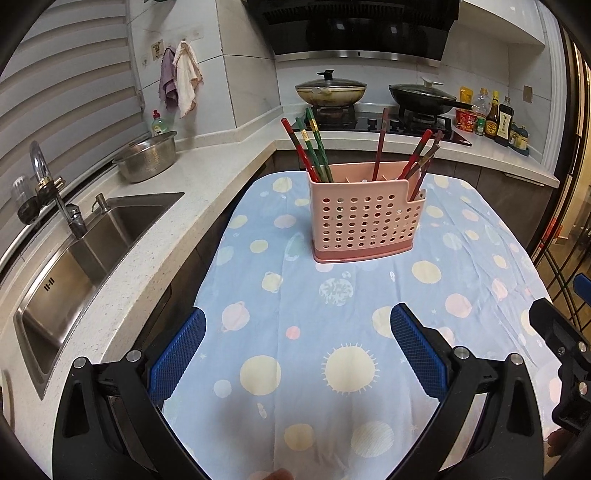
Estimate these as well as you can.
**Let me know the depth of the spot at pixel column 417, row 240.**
roughly 15.5 in

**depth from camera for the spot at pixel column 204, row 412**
roughly 7.9 in

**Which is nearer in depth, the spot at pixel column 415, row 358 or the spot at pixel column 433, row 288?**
the spot at pixel column 415, row 358

